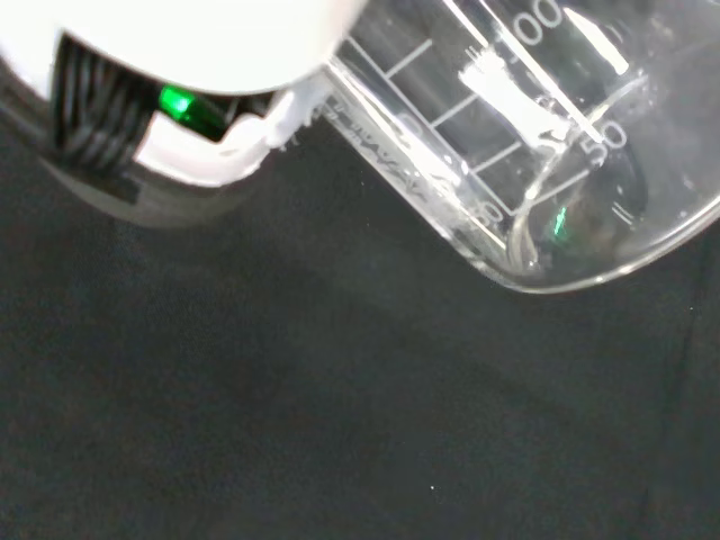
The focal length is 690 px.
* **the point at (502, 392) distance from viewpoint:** 26 cm.
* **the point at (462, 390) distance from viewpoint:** 25 cm.
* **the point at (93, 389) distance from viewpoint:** 21 cm.
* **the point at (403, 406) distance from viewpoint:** 25 cm.
